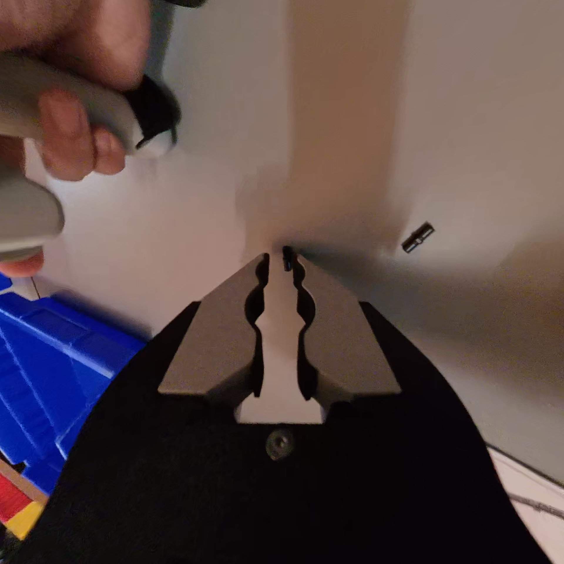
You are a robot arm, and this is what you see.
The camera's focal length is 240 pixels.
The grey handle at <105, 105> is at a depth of 11.1 cm.
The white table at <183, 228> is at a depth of 18.1 cm.
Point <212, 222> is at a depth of 16.8 cm.
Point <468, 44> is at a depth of 9.0 cm.
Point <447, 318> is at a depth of 13.3 cm.
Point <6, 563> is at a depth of 133.9 cm.
